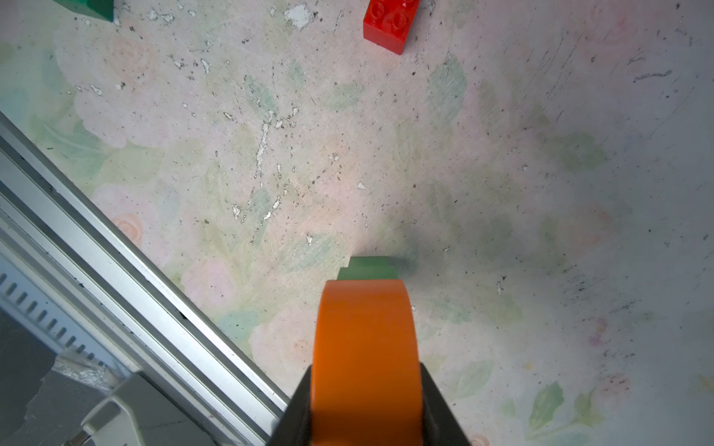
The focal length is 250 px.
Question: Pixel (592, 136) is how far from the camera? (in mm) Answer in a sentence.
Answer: The camera's distance to pixel (592, 136) comes out to 208 millimeters.

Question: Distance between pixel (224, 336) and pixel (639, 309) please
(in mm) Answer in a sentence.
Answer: The estimated distance from pixel (639, 309) to pixel (224, 336) is 387 millimeters.

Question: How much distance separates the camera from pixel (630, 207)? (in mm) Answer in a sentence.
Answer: The camera sees pixel (630, 207) at a depth of 217 millimeters.

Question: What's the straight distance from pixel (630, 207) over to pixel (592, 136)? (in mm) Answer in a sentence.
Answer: The distance of pixel (630, 207) from pixel (592, 136) is about 68 millimeters.

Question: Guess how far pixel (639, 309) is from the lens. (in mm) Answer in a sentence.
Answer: Pixel (639, 309) has a depth from the camera of 232 millimeters.

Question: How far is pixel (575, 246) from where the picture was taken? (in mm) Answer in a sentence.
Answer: Looking through the camera, pixel (575, 246) is about 222 millimeters away.

